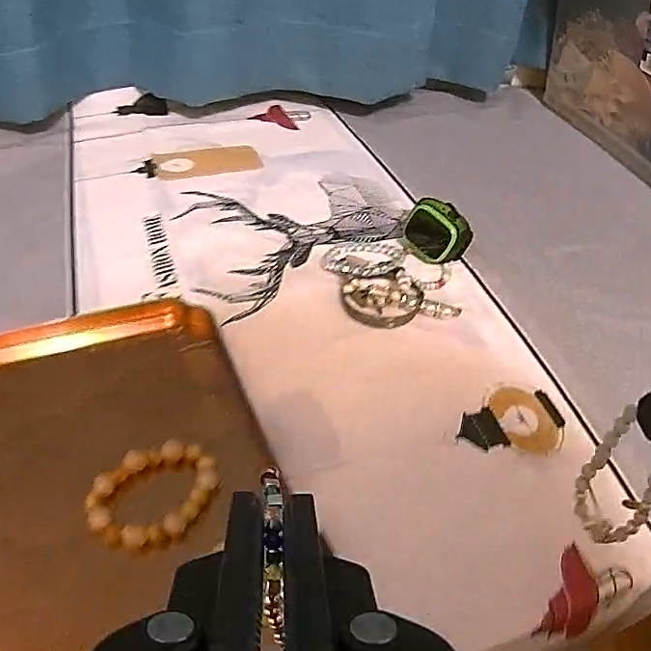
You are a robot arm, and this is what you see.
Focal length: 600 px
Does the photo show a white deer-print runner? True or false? True
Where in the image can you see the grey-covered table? (568, 205)
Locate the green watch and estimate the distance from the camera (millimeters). (435, 229), 471 mm
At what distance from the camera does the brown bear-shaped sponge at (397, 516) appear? I'd need a view that shows the brown bear-shaped sponge, and this one doesn't.
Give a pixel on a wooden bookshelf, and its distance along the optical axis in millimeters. There isn't a wooden bookshelf in this view.
